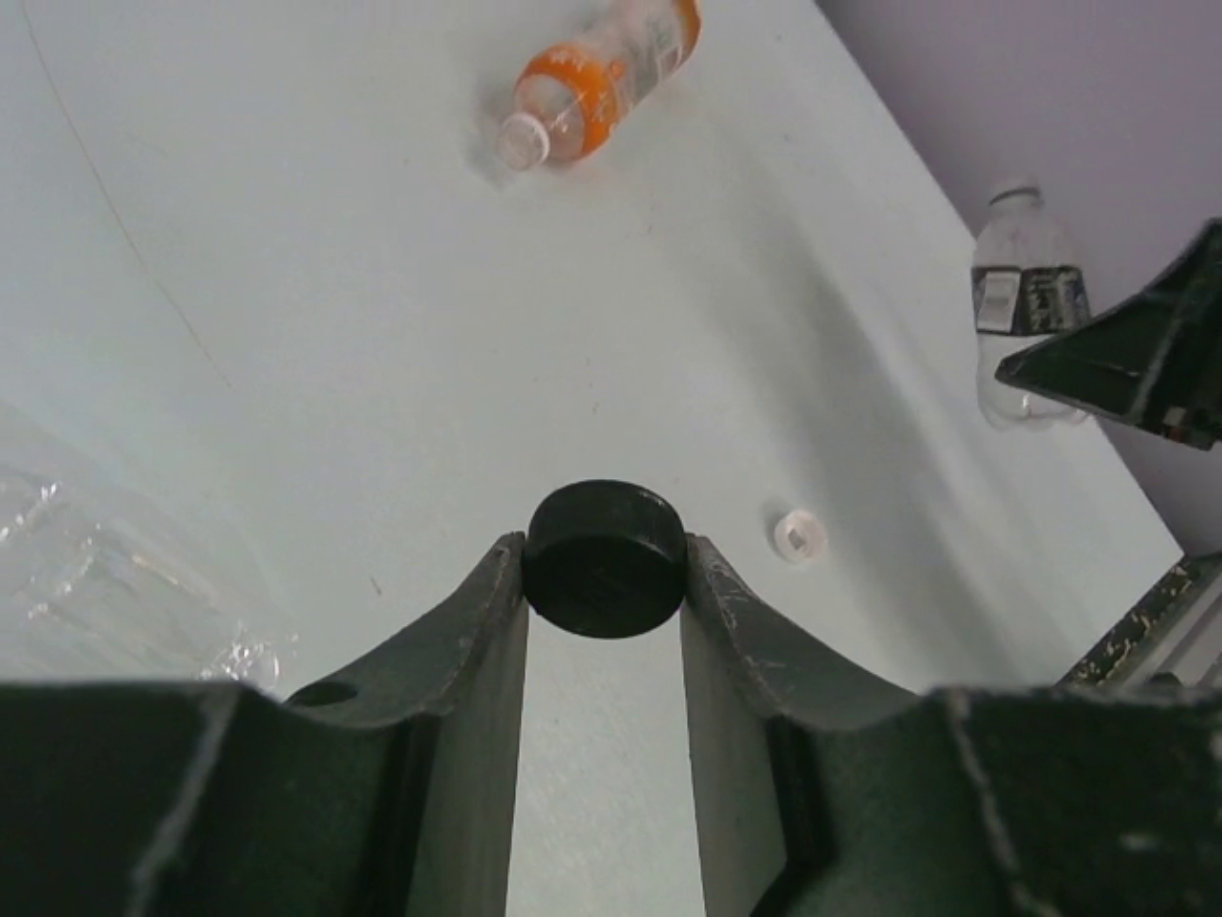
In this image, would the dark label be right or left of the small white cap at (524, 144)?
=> Right.
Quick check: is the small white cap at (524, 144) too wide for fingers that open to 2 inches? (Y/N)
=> N.
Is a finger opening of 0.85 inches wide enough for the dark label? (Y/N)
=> N.
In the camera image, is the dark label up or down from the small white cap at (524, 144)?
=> Down.
